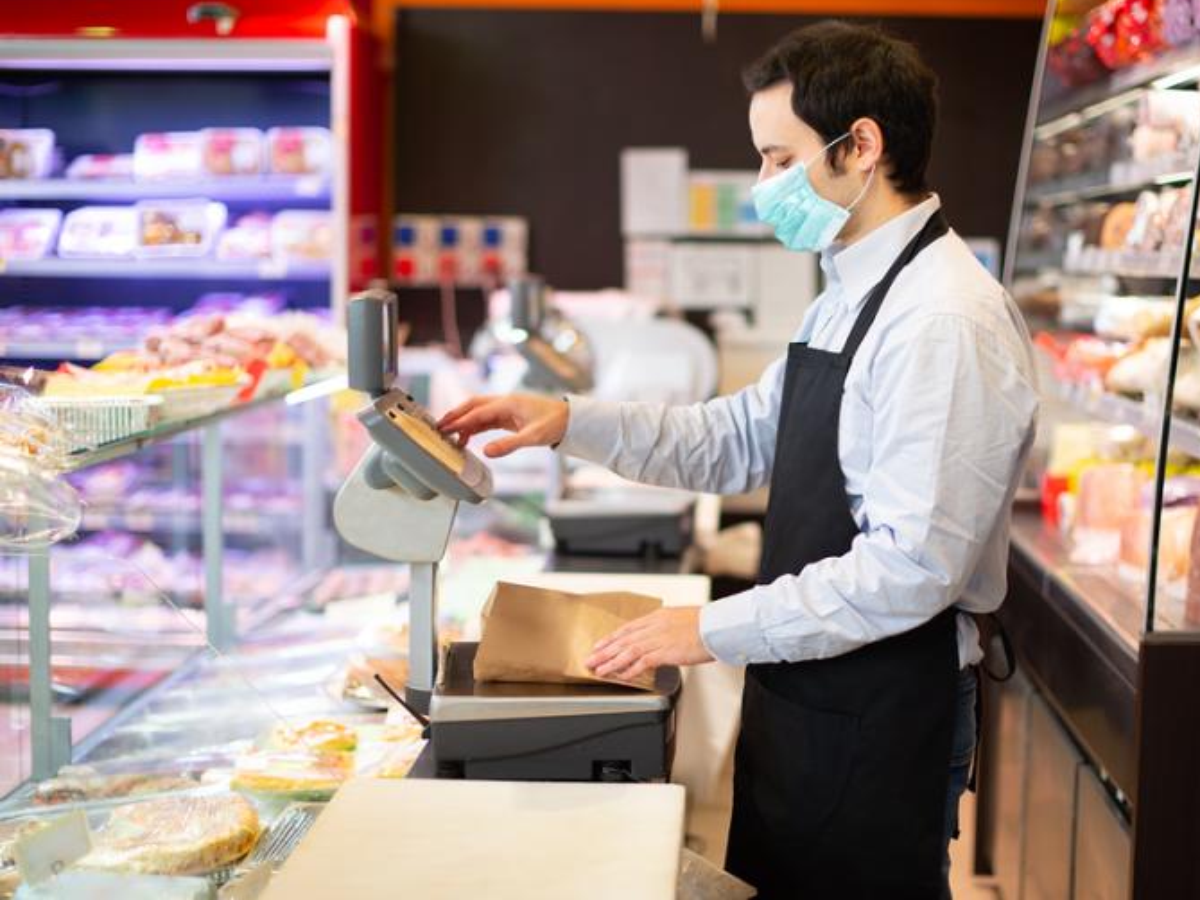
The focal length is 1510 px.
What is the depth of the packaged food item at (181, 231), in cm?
398.6
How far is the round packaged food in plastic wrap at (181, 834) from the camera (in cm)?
185.5
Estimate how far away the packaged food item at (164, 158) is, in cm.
600.8
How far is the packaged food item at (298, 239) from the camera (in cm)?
619.9
